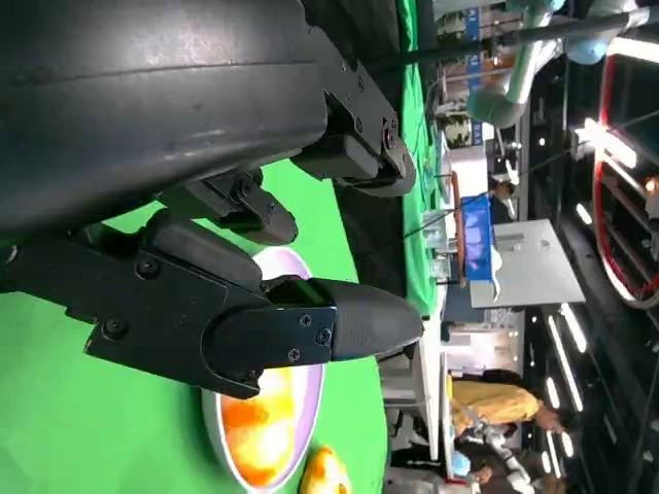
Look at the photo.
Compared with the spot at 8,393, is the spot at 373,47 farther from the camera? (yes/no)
yes
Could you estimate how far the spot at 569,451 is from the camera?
5215 millimeters
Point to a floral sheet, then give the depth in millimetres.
I don't see a floral sheet.
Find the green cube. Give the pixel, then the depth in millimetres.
I can't spot any green cube.
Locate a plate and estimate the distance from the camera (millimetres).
311,386, 420 millimeters
